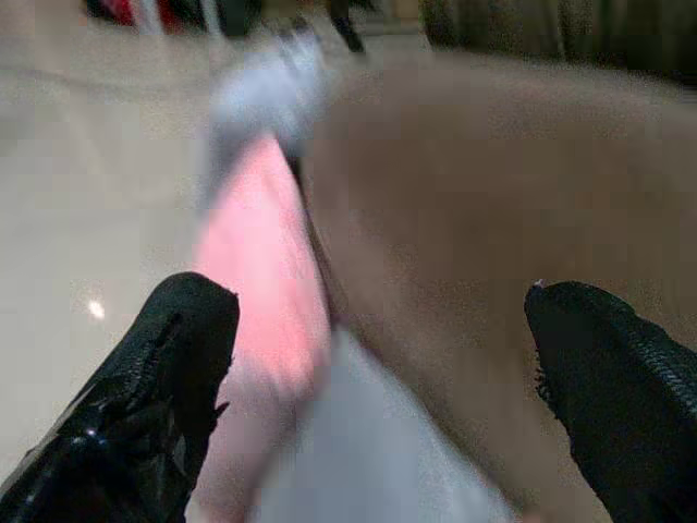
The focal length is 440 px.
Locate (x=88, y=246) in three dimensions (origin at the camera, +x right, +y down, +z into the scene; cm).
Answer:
(-52.4, -2.0, 89.2)

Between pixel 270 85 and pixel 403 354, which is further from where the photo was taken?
pixel 270 85

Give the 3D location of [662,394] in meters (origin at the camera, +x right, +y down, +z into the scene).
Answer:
(0.045, 0.020, 0.063)

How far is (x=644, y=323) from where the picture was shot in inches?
2.92

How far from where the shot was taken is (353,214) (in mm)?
359

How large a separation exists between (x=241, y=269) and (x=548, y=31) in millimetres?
452

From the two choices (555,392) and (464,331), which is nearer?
(555,392)

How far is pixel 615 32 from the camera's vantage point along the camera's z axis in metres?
0.507

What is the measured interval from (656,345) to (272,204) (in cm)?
36.1

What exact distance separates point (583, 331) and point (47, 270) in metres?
0.990

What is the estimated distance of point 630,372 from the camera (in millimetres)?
69

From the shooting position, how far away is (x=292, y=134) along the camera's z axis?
0.472 meters

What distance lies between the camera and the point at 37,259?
0.869 m

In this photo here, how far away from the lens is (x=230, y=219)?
41.4cm

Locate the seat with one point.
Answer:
[469,218]

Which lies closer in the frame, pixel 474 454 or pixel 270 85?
pixel 474 454

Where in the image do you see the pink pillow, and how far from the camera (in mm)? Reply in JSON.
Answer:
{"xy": [261, 262], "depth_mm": 363}

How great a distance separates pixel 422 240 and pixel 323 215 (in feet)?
0.330

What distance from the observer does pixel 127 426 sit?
0.059 metres
